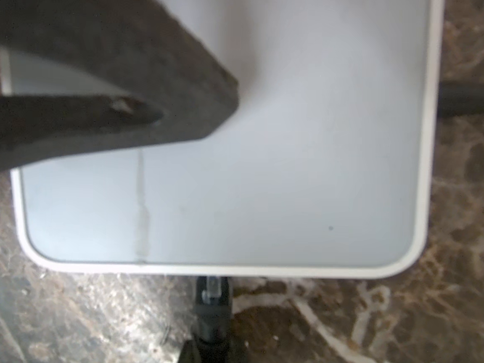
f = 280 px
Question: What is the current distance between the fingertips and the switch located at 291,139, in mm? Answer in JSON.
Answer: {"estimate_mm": 70}

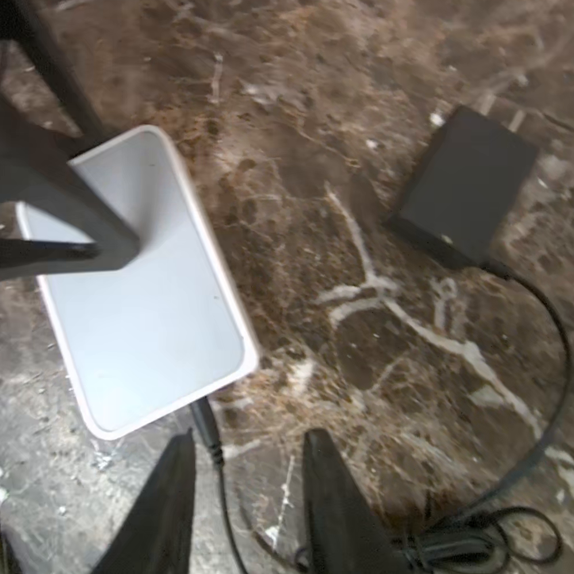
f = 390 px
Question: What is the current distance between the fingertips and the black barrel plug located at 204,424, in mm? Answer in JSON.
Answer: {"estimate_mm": 75}

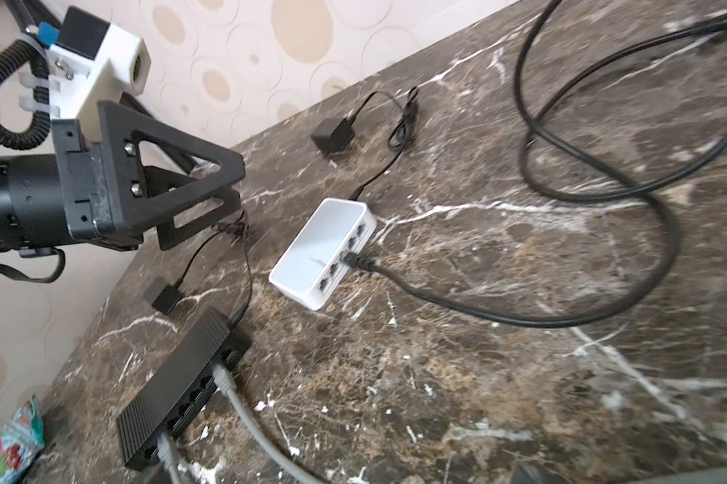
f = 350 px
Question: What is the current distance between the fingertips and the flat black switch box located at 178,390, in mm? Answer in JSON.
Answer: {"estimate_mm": 277}

